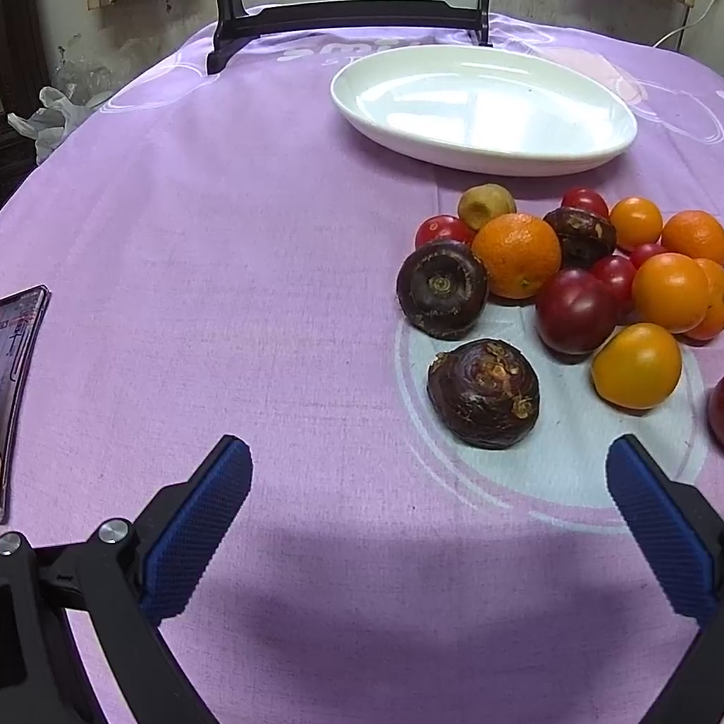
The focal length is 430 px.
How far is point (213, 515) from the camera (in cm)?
8.3
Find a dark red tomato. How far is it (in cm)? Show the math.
Position in the image: (577, 309)
Edges: (544, 284), (603, 342)
Size in pixels = √((603 - 544)² + (342 - 284)²) = 83 px
Actual size ≈ 3.7 cm
Depth = focal length × actual size / size in pixels = 430 × 3.7 / 83 = 19.2 cm
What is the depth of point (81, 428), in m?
0.157
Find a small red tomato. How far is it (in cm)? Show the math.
Position in the image: (443, 225)
Edges: (415, 232), (470, 228)
Size in pixels = √((470 - 415)² + (232 - 228)²) = 55 px
Actual size ≈ 2.7 cm
Depth = focal length × actual size / size in pixels = 430 × 2.7 / 55 = 21.1 cm
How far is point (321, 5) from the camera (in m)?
0.448
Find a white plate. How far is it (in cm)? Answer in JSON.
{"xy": [467, 108], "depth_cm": 35.0}
